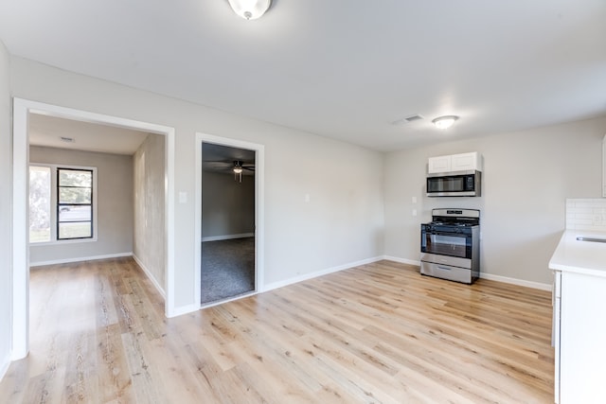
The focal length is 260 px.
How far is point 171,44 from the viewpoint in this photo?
76.2 inches

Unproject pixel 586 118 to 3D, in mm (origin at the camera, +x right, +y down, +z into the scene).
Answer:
(3790, -1113, 3455)

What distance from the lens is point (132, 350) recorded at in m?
2.24

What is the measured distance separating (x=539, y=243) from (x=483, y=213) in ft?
2.71

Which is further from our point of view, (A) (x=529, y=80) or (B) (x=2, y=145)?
(A) (x=529, y=80)

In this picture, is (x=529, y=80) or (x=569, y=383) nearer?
(x=569, y=383)

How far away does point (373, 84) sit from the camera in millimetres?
2564

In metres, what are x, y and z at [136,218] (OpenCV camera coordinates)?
(-3.60, 0.35, 5.60)

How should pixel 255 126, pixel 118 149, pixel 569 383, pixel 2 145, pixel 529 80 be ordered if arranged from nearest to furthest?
pixel 569 383, pixel 2 145, pixel 529 80, pixel 255 126, pixel 118 149

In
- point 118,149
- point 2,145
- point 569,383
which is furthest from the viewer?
point 118,149

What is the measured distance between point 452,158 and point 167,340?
4.77 metres

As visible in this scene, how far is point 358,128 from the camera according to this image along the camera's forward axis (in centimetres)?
405

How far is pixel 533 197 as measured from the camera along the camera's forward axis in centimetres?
390

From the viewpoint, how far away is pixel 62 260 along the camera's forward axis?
17.5 feet

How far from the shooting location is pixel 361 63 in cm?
218

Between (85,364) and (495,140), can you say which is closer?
(85,364)

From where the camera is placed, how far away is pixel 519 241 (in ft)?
13.2

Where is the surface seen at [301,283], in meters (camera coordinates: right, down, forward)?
(-0.02, 1.28, 4.07)

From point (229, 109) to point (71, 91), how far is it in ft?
4.90

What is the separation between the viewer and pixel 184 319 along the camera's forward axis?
2840 millimetres

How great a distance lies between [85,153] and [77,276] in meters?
2.81

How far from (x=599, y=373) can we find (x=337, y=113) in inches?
123

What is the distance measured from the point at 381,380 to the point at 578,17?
107 inches
